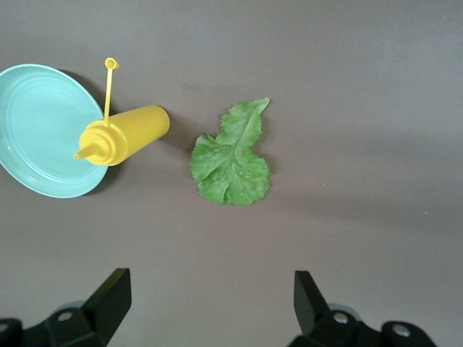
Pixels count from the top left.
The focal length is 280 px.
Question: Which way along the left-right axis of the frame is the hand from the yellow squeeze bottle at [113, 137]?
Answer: right

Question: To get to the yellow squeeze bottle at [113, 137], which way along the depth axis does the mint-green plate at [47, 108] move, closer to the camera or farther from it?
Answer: closer

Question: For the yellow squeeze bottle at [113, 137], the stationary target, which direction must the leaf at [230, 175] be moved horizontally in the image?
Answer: left

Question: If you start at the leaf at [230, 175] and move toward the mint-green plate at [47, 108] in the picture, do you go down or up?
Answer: up

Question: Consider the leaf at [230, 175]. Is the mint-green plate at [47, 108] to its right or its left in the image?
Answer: left

